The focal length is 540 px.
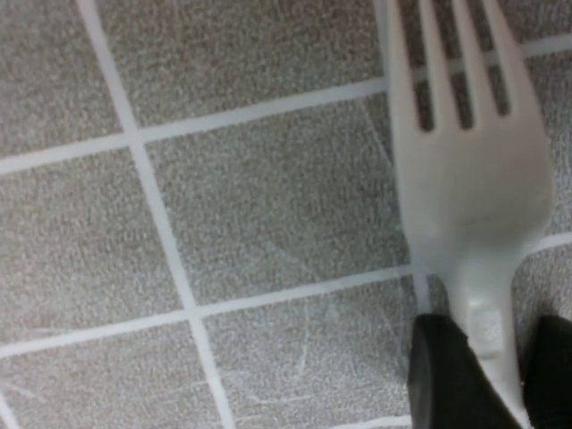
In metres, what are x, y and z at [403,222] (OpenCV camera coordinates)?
(0.023, 0.000, 0.104)

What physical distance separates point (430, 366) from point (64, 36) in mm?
85

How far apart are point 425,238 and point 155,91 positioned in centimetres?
5.7

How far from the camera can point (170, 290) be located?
11.4 cm

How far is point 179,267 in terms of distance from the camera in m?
0.112

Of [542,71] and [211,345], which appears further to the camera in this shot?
[211,345]

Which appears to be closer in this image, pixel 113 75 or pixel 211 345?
pixel 113 75

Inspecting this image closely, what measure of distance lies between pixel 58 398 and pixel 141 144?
0.062m

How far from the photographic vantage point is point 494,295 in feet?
0.341

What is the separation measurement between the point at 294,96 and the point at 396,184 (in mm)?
27

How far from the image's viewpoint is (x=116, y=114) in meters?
0.101

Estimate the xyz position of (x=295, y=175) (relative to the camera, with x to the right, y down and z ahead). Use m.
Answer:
(0.002, -0.009, 0.106)

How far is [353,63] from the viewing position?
99mm

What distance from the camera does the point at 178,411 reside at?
0.125 meters

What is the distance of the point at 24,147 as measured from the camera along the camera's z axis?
103 millimetres

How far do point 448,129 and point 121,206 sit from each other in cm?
6.3

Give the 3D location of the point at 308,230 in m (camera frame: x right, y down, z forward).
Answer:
(0.005, 0.002, 0.110)

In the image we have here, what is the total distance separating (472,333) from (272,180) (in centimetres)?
5.0

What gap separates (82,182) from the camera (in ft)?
0.345

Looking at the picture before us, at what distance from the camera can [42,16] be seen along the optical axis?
3.73 inches

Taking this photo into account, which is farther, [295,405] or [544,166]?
[295,405]
